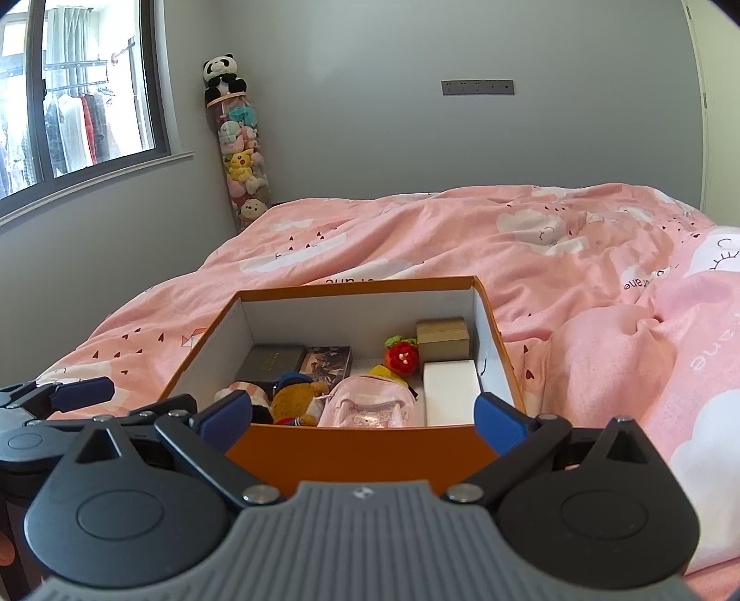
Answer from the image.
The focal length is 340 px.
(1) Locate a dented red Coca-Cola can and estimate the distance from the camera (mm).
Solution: I can't find the dented red Coca-Cola can in this picture.
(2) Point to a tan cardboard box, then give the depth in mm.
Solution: (443, 339), 380mm
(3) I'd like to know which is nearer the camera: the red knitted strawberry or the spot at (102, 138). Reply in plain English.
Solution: I'd say the red knitted strawberry.
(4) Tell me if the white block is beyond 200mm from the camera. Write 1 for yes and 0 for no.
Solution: 1
